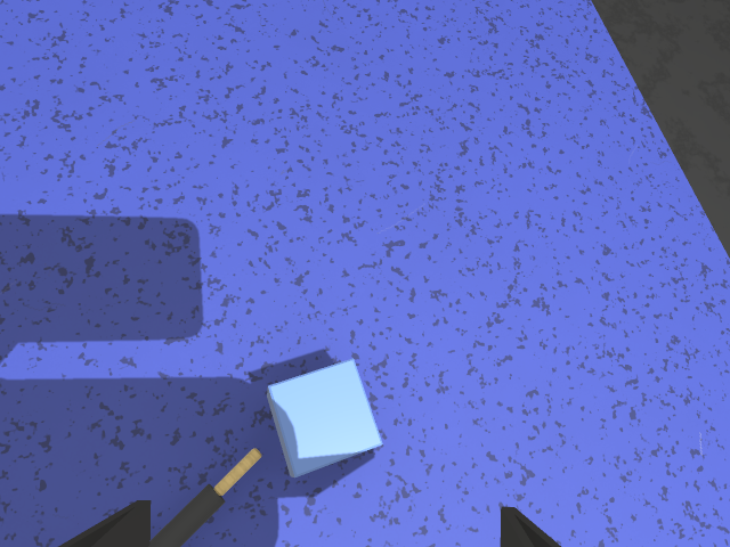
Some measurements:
Camera-to-cube at (323, 417) range? [inches] A rough figure will do. Write numbers in words.
Answer:
seven inches
Is it the point at (649, 255) or the plug at (202, 506) that's farther from the camera?
Answer:
the point at (649, 255)
What's the camera's distance to the point at (437, 261)? [inches] A rough figure will do. Write numbers in words.
Answer:
nine inches
